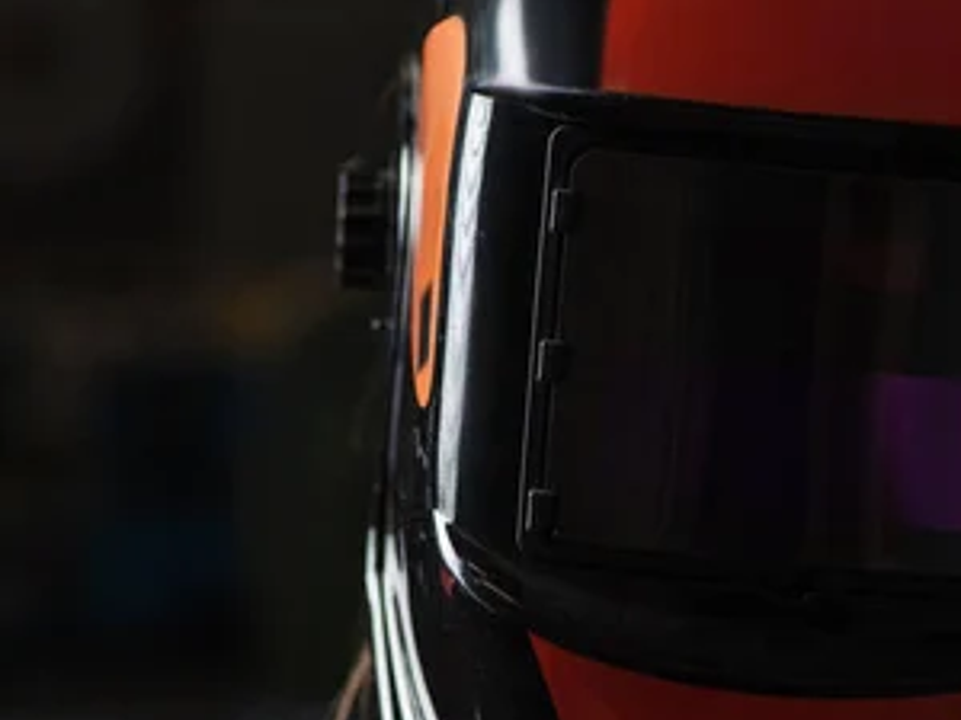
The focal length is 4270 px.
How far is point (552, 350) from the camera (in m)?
0.970
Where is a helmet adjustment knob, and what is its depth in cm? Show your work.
Location: (363, 225)
Edges: (363, 289), (366, 161)
Size in pixels = sqrt((366 - 363)**2 + (289 - 161)**2) = 128 px
Real size ~ 3.2 cm
Distance = focal length * real size / size in pixels = 4270 * 3.2 / 128 = 106.8 cm
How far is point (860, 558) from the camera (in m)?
0.966
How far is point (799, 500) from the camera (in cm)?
96.5
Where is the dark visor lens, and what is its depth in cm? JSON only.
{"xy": [808, 366], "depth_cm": 96.5}
